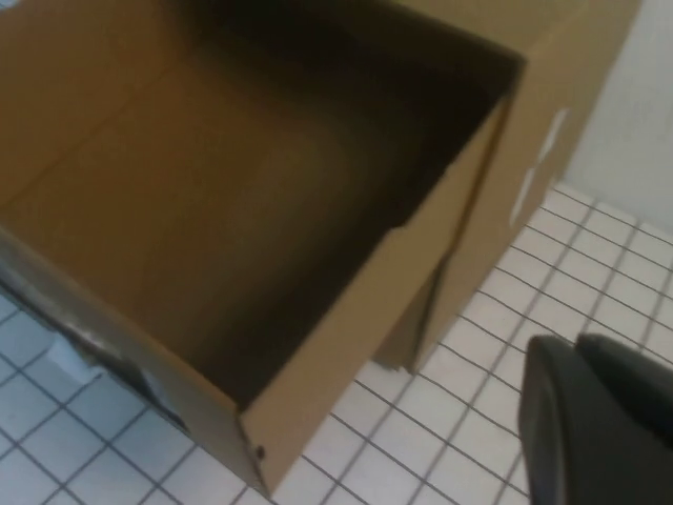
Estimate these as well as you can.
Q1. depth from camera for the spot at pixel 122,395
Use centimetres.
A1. 48.5 centimetres.

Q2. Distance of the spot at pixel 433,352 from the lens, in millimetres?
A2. 549 millimetres.

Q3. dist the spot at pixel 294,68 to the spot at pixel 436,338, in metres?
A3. 0.248 metres.

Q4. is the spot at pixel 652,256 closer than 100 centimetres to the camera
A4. Yes.

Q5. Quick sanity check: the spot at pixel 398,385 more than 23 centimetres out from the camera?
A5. Yes.

